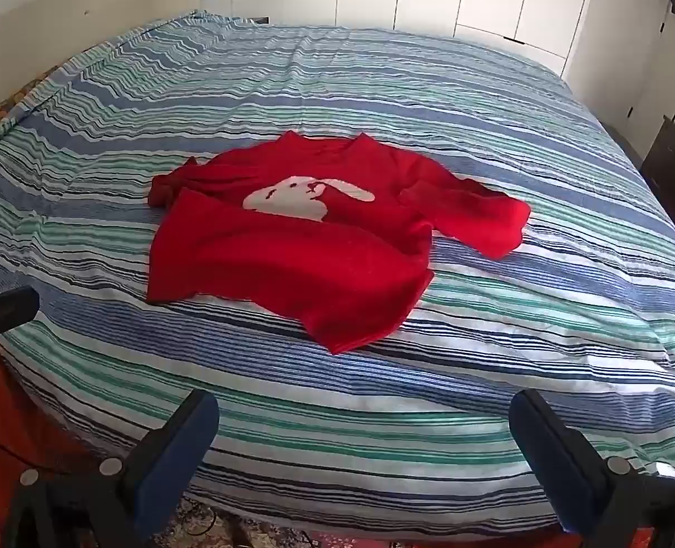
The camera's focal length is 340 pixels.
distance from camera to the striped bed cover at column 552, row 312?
Around 0.339 m.

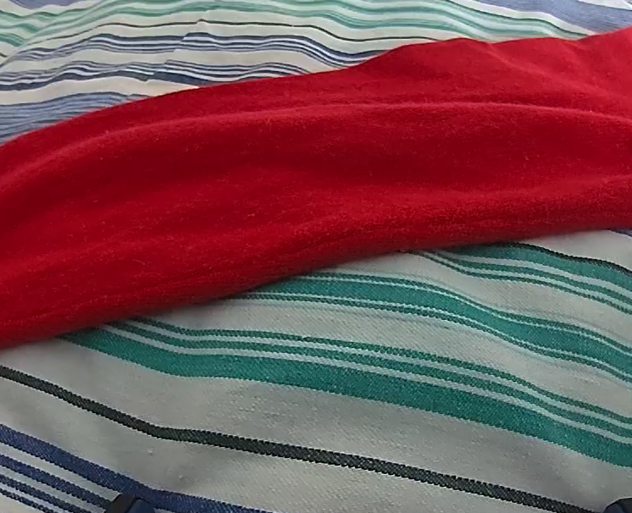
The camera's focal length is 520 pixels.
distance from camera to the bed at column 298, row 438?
Around 0.085 m.

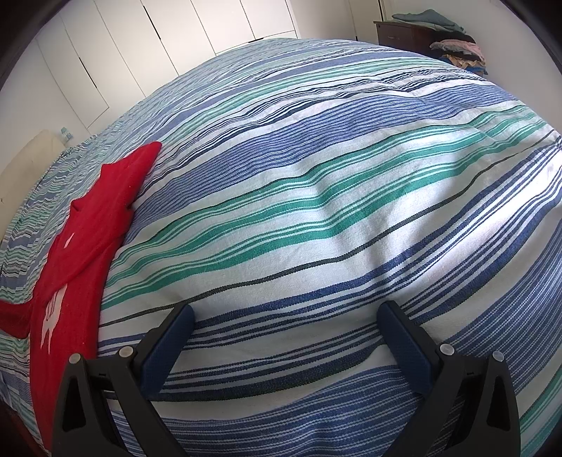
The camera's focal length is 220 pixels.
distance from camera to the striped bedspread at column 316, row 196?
Around 0.121 m.

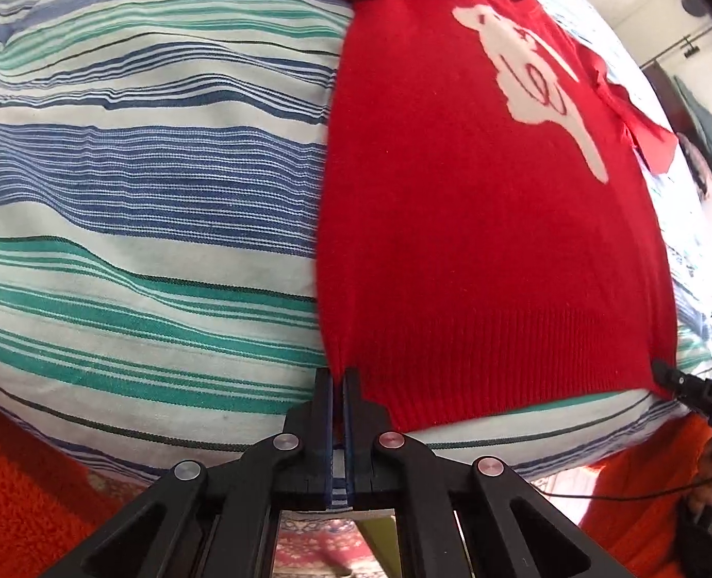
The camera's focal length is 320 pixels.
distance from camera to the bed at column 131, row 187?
Around 0.097 m.

